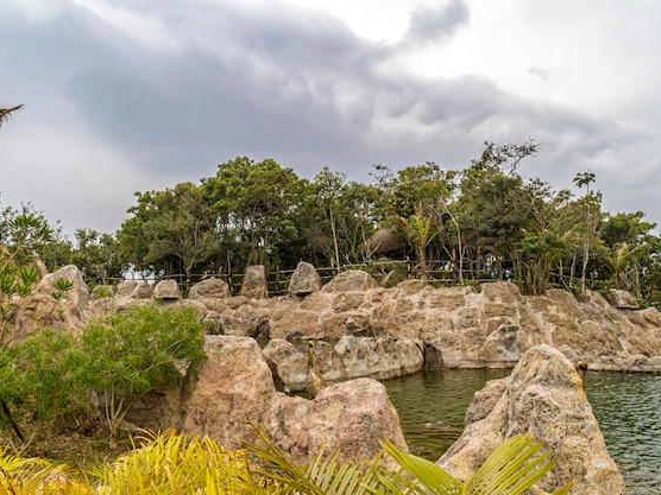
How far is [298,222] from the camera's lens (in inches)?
1264

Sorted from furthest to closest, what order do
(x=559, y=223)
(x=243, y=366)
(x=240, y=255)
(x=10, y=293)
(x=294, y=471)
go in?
(x=240, y=255) > (x=559, y=223) > (x=243, y=366) > (x=10, y=293) > (x=294, y=471)

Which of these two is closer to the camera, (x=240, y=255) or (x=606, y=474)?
(x=606, y=474)

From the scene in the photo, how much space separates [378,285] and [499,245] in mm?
6438

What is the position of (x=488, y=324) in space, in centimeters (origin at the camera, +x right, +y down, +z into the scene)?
(652, 320, 2103)

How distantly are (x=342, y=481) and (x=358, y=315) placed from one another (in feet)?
72.2

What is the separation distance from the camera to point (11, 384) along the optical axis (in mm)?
6623

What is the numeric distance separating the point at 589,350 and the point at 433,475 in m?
22.9

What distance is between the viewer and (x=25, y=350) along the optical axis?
6.97 metres

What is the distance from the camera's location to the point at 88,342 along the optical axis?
24.9 ft

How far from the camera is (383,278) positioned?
26838 millimetres

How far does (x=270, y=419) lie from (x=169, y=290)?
2274 cm

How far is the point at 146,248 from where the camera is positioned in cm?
3287

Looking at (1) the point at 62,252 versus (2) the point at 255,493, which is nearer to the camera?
(2) the point at 255,493

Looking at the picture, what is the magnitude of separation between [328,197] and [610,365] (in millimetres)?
16860

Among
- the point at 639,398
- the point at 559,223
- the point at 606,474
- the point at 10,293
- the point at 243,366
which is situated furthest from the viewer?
the point at 559,223

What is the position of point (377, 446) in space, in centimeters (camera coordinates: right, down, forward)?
(55, 232, 591)

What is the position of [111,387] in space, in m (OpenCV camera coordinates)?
(-3.43, 2.19, 7.95)

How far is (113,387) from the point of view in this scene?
25.9ft

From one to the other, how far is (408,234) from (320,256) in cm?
1014

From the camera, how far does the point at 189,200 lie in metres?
31.8

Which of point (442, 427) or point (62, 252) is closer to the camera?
point (442, 427)

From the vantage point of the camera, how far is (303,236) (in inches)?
1283
